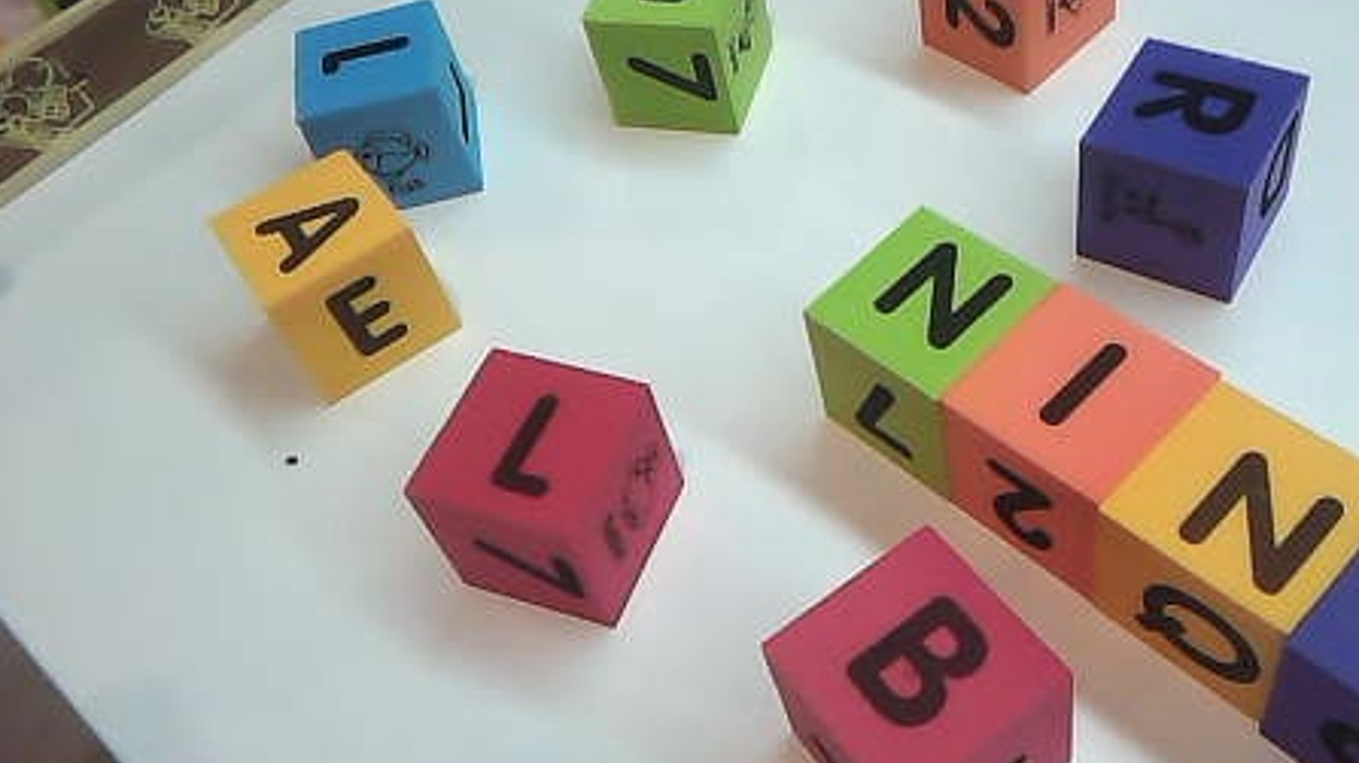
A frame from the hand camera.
- How much is the width of the blue block near (384, 92) in meters?
- approx. 0.065 m
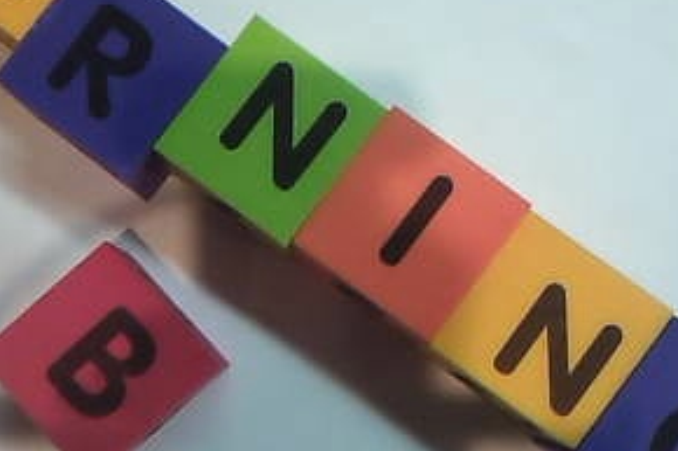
- How much is the width of the orange block near (410, 225) in meters?
- approx. 0.049 m
